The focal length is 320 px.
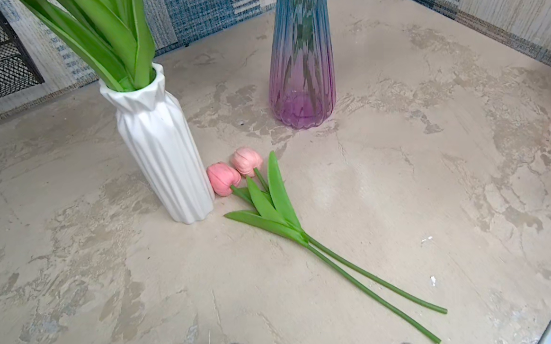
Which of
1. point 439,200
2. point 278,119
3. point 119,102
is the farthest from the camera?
point 278,119

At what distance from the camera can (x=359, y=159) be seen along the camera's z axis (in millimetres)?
456

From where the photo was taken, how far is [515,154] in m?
0.433

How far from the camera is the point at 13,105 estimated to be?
0.580 meters

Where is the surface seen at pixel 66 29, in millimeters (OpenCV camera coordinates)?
(-138, -91, 243)

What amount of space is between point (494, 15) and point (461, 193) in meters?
0.508

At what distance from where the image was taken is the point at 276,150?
0.483 metres

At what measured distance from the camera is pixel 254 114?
534 millimetres

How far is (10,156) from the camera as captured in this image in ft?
1.717

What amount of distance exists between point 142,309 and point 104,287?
0.054 m

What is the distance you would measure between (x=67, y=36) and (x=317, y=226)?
28.8cm

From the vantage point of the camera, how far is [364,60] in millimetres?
608

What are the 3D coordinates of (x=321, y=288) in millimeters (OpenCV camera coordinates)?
(52, 122, 347)

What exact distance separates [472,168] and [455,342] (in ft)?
0.774

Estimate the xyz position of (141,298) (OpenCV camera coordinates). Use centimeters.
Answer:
(-14.0, 12.9, 36.6)

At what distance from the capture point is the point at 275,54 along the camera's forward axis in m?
0.449

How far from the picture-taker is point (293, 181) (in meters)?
0.442

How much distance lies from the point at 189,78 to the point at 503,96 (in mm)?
561

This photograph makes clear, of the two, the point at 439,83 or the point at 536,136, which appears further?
the point at 439,83

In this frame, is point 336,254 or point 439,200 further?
point 439,200

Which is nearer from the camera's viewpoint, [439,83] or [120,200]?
[120,200]

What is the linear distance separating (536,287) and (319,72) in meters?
0.366

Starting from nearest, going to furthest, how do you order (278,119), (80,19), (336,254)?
(80,19), (336,254), (278,119)
